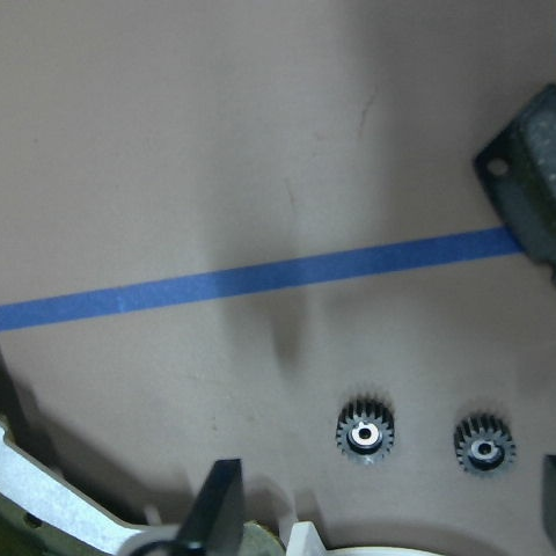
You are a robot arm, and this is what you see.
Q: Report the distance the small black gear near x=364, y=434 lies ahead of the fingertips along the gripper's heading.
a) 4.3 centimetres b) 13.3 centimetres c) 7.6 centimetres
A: a
